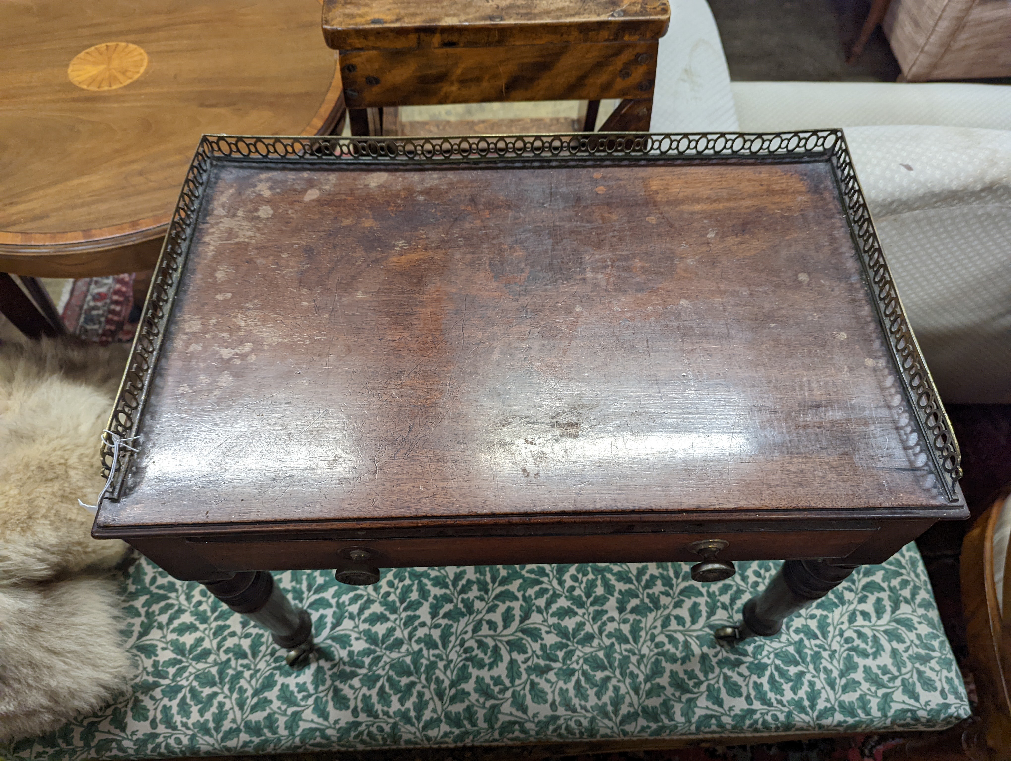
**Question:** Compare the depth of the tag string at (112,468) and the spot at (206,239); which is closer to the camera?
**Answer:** the tag string at (112,468)

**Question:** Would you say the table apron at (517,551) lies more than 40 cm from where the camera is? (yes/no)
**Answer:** yes

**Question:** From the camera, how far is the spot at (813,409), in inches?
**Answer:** approx. 24.4 in

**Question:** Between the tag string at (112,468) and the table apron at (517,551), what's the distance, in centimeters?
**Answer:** approx. 31.5 cm

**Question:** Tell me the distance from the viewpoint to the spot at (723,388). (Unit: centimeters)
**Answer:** approx. 63.2 cm

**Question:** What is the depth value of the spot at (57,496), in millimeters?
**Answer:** approx. 789 mm

